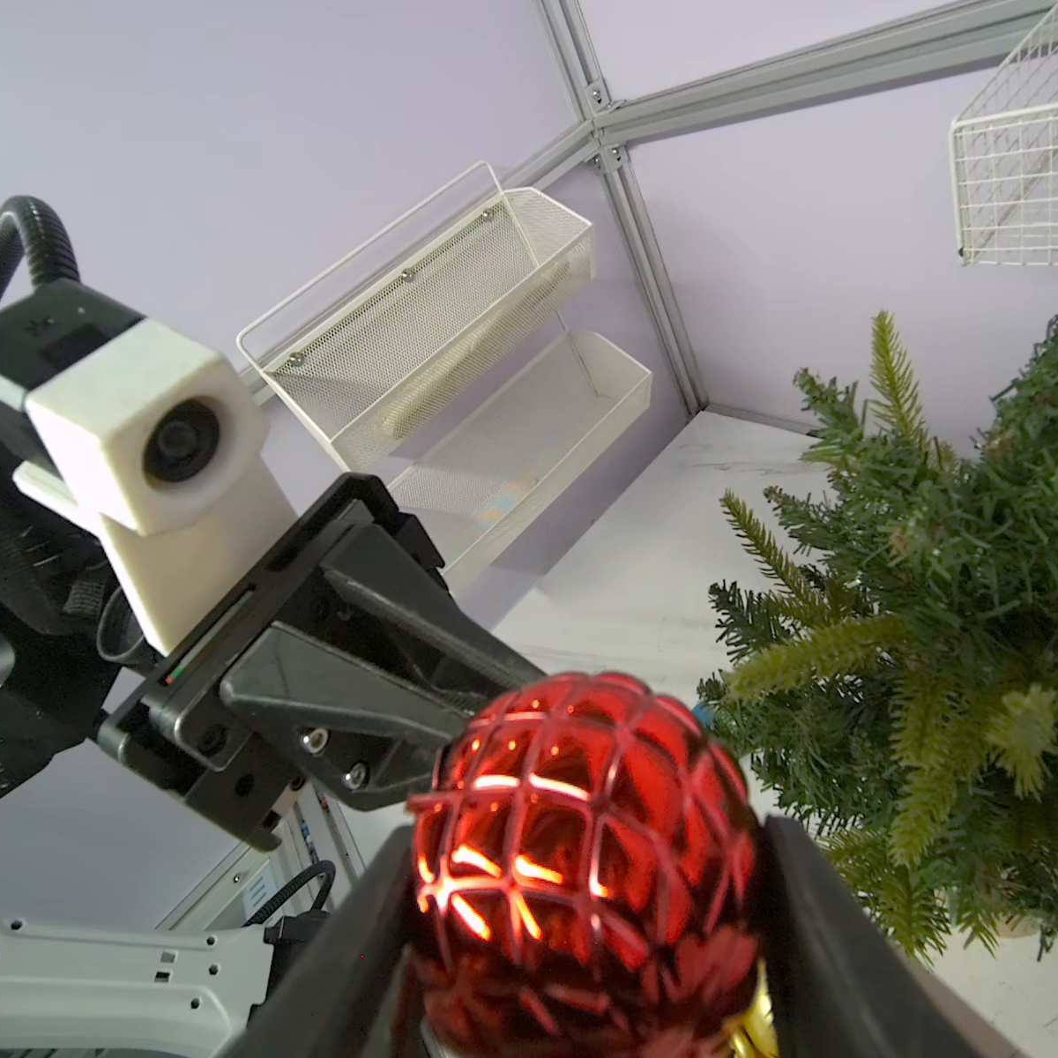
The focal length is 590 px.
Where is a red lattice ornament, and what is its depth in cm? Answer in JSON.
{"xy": [585, 942], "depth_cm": 6.7}
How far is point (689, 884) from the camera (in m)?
0.071
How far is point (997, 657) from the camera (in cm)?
20.4
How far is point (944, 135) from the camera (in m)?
0.489
